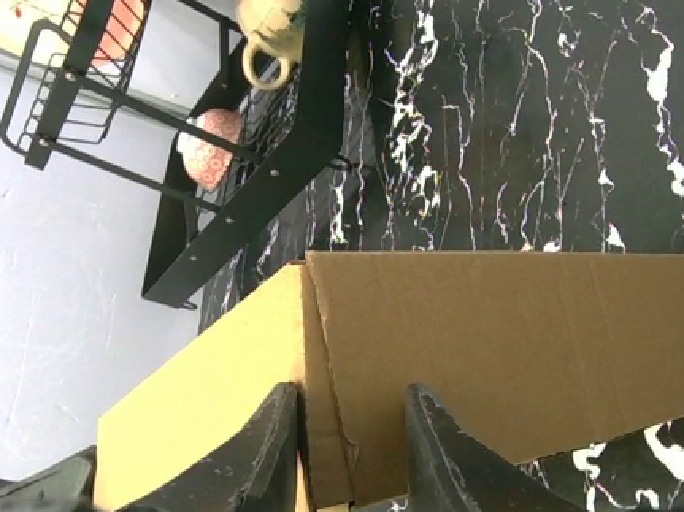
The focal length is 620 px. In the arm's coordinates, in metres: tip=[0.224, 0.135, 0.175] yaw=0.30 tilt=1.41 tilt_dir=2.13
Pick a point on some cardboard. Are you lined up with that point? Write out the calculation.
Cardboard: pixel (554, 351)
Going straight down, the gripper lands at: (361, 399)
Error right in the image ≈ 0.007 m
Error up in the image ≈ 0.021 m
Image right, in the arm's axes = (cos(yaw), sin(yaw)) = (cos(0.30), sin(0.30)) = (0.955, 0.296)
Image up, in the arm's axes = (-sin(yaw), cos(yaw)) = (-0.296, 0.955)
Move = error right · image right + error up · image up = 0.007 · (0.955, 0.296) + 0.021 · (-0.296, 0.955) = (0.000, 0.022) m
New position = tip + move = (0.224, 0.135) + (0.000, 0.022) = (0.224, 0.157) m
Length of the move = √(0.000² + 0.022²) = 0.022 m
Lined up (within 0.02 m)? 0.022 ≥ 0.02, so no
